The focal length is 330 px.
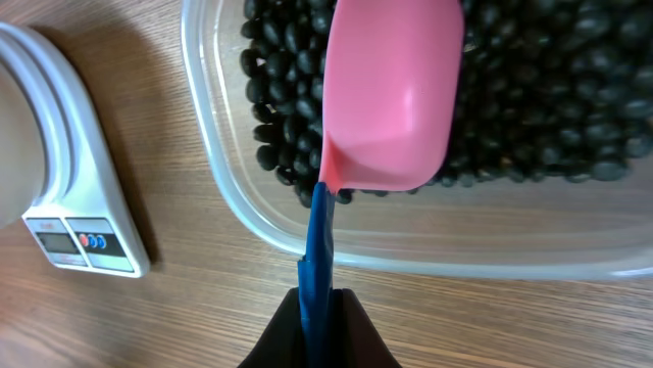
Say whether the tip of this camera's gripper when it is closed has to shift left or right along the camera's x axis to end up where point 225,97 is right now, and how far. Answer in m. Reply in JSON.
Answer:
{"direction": "left", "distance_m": 0.037}

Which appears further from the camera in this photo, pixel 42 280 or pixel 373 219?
pixel 42 280

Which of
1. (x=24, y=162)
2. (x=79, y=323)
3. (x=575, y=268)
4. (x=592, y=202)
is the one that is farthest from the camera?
(x=79, y=323)

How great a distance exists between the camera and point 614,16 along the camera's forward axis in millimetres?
96

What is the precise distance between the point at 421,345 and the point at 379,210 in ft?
0.301

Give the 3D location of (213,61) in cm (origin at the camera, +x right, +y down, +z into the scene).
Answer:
(-4.0, -4.4, 12.0)

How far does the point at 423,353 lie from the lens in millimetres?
205

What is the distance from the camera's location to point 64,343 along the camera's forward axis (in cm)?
45.2

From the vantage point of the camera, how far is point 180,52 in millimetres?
212

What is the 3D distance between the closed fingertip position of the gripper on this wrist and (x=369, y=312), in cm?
13.1

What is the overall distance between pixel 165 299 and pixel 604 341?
1.057ft

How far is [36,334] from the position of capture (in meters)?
0.487

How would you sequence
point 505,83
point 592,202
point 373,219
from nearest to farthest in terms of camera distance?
point 505,83, point 592,202, point 373,219

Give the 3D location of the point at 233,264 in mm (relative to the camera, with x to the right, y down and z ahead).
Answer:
(-69, 62, 253)

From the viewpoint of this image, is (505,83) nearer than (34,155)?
Yes

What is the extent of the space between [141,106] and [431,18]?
8.65 inches

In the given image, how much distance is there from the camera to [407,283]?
0.638 ft

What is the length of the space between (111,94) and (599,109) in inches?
11.56

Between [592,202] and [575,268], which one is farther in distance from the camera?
[592,202]

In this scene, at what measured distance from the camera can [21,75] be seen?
0.738ft

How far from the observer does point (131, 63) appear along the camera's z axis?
23.3 centimetres

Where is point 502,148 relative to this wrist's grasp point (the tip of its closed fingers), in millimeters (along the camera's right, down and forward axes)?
(67, -48, 28)

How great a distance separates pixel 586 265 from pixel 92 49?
31.4 cm

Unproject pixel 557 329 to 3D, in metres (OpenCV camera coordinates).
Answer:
(0.119, 0.074, 0.166)

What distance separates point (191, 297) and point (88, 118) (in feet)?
0.551

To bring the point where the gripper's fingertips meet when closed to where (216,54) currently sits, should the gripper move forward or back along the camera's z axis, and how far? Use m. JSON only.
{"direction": "forward", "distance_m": 0.025}

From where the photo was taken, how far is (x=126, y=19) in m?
0.222
